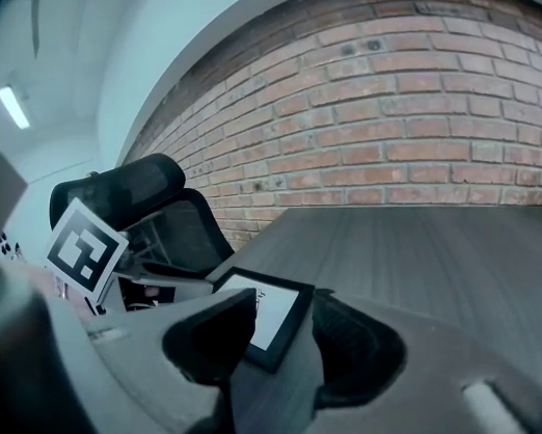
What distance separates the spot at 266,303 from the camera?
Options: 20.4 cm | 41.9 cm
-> 20.4 cm
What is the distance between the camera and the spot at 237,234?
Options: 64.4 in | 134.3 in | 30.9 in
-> 30.9 in
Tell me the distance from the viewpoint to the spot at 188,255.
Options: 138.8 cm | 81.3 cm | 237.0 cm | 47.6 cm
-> 47.6 cm
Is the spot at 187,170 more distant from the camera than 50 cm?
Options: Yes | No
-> Yes
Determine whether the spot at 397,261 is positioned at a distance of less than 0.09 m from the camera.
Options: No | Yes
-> No
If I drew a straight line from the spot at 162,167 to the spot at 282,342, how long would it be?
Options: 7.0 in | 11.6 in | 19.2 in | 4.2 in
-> 19.2 in
